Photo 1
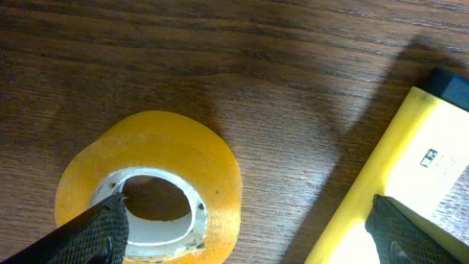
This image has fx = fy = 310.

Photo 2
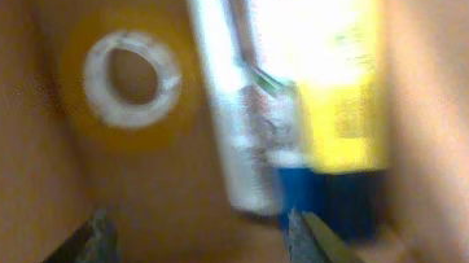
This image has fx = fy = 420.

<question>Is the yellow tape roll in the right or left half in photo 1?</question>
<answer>left</answer>
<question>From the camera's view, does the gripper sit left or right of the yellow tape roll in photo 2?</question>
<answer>right</answer>
